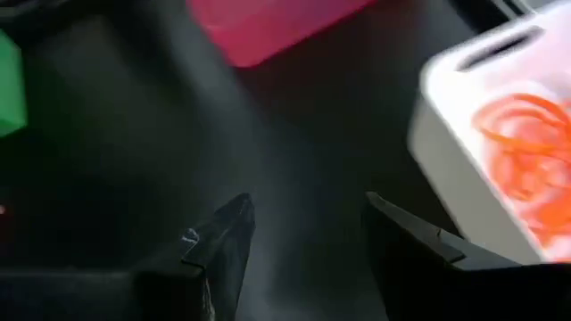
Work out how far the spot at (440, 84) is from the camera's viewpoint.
18 cm.
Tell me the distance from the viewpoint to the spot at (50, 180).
29 cm.
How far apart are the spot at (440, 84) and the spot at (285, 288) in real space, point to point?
18 cm.
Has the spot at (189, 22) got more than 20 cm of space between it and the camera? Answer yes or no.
Yes.
